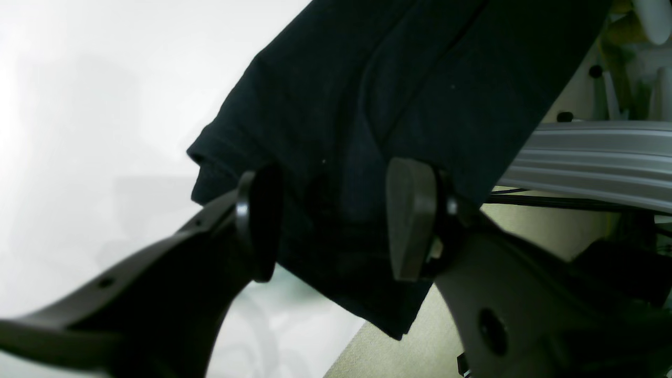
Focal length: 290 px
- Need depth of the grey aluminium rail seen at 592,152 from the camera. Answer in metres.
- About 0.270 metres.
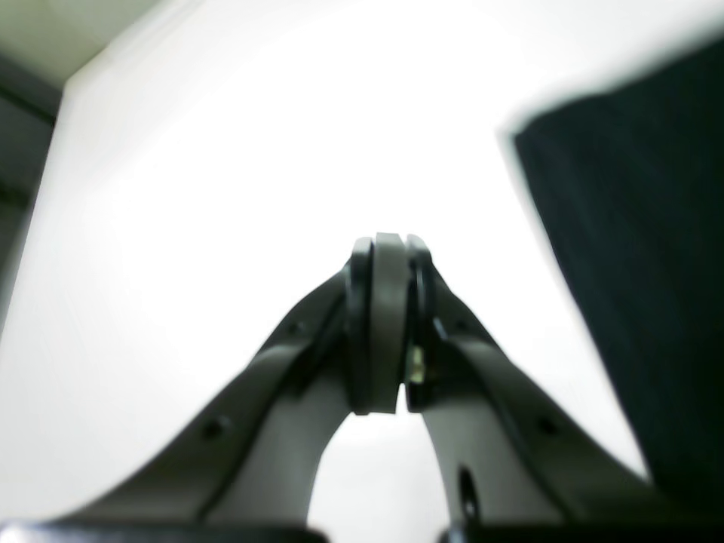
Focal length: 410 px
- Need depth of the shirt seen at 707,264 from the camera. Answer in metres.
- About 0.174 metres.
